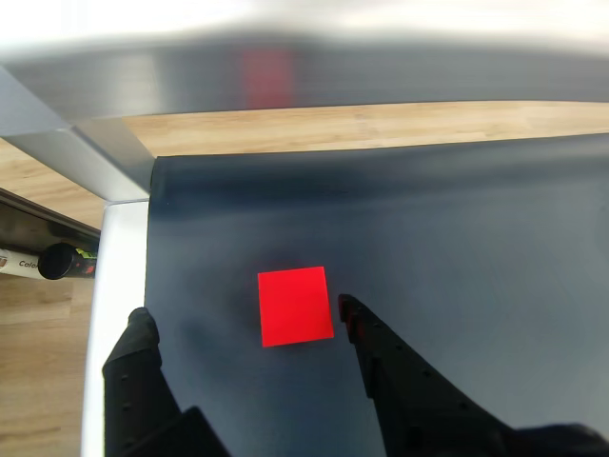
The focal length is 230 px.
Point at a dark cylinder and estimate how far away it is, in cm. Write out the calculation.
Location: (62, 261)
Edges: (67, 244), (67, 276)
Apparent size = 276 - 244 = 32 px
Actual size ~ 9.7 cm
Depth = focal length * actual size / apparent size = 230 * 9.7 / 32 = 69.7 cm
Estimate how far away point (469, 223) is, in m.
0.151
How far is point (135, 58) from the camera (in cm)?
6.6
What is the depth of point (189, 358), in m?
0.118
